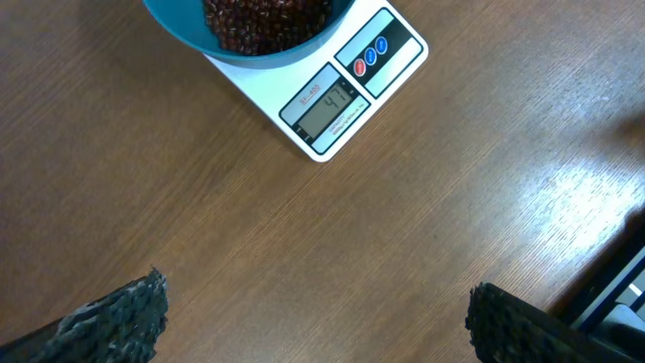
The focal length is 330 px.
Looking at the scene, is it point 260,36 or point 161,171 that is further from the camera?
point 161,171

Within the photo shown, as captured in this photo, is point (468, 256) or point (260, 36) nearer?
point (260, 36)

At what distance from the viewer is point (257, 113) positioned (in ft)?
1.05

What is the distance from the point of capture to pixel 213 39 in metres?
0.28

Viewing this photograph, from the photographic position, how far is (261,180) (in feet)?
1.04

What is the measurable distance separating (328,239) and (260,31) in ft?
0.64

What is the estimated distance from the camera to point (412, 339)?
30.9cm

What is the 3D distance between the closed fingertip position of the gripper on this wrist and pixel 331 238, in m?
0.22

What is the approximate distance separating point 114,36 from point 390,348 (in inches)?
16.06

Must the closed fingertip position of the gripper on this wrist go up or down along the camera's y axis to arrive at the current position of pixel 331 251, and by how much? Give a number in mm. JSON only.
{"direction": "down", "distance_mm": 32}

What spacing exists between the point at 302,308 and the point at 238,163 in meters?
0.15

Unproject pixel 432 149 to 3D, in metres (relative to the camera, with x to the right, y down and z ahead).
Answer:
(0.106, -0.032, 0.318)

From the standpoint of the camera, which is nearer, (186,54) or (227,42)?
(227,42)

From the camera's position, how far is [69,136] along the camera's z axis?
12.57 inches

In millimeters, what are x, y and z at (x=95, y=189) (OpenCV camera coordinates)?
(-222, 6, 316)

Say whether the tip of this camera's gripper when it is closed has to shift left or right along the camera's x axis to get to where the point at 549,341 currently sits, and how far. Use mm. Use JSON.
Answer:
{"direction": "right", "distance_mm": 47}

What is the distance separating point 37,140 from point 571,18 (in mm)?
544

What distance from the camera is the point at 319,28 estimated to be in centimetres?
28.0

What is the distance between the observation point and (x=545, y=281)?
0.31 m

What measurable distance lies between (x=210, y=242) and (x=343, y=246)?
0.419ft

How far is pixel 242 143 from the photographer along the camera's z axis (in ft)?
1.04

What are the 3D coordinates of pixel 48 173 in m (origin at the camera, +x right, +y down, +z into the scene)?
(-0.269, -0.008, 0.317)

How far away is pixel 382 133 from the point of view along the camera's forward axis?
318mm

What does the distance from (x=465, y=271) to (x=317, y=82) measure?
22.7 cm

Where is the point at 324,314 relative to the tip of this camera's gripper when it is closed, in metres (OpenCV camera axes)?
(0.002, 0.091, 0.215)
